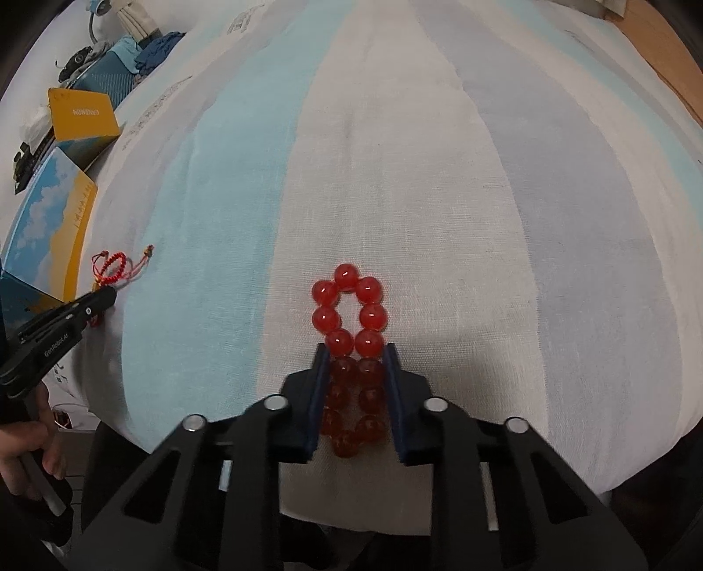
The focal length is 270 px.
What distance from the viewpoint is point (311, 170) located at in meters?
0.172

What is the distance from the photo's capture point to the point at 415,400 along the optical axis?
0.265 ft

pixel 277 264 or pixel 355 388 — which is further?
pixel 277 264

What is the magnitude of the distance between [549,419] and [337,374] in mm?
111

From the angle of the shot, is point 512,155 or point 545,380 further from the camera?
point 512,155

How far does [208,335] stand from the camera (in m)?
0.142

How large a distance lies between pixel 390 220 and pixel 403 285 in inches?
1.54

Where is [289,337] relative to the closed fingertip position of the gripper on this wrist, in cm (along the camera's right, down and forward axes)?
(-3.7, -1.0, 0.6)

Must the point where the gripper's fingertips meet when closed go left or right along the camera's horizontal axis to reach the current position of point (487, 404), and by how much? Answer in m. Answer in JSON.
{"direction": "right", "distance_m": 0.060}

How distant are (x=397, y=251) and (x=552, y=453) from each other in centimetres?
11.8

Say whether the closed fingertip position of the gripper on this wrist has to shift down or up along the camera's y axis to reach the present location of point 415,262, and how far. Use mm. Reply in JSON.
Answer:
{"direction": "up", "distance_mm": 49}

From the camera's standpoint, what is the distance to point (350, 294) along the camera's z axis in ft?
0.451

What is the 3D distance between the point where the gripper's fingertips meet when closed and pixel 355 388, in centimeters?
1.6

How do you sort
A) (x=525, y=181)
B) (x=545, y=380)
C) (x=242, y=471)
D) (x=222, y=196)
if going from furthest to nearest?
(x=222, y=196), (x=525, y=181), (x=545, y=380), (x=242, y=471)

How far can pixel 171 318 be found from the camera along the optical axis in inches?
5.92

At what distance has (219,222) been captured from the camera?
0.170 meters

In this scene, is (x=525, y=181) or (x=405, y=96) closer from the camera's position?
(x=525, y=181)

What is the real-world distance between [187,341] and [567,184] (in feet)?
0.915

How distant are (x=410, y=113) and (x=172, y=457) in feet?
0.799

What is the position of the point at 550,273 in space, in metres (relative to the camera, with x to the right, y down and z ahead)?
(0.108, -0.007, 0.124)

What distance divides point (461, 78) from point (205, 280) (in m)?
0.290

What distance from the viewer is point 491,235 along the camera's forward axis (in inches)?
5.40

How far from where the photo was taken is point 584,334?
110mm

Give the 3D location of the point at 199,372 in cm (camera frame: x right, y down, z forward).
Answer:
(-9.5, 5.1, 13.5)

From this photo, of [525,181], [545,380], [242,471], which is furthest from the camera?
[525,181]

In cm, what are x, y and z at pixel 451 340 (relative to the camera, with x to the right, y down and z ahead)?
(4.4, 2.6, 12.3)

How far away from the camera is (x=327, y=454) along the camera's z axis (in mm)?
111
